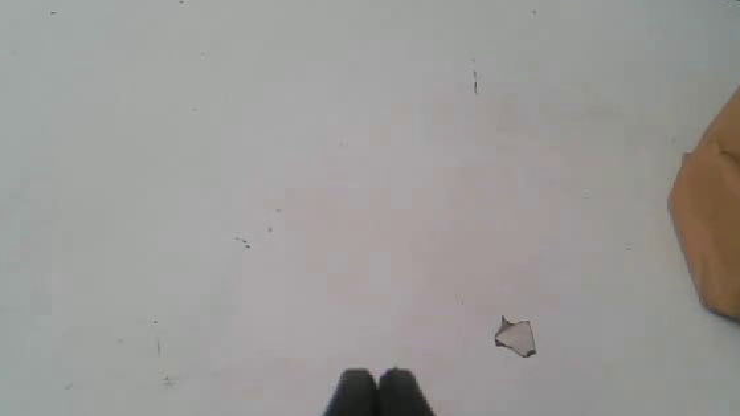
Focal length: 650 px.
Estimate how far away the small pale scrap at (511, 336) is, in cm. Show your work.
Real size ≈ 2.0 cm
Endpoints: (495, 334), (534, 340)
Size in pixels = √((534 − 495)² + (340 − 334)²) = 39 px
Depth = focal length × real size ÷ size in pixels = 650 × 2.0 ÷ 39 = 33.3 cm
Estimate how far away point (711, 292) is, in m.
0.35
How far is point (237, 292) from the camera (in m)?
0.29
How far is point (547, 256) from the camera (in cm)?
36.0
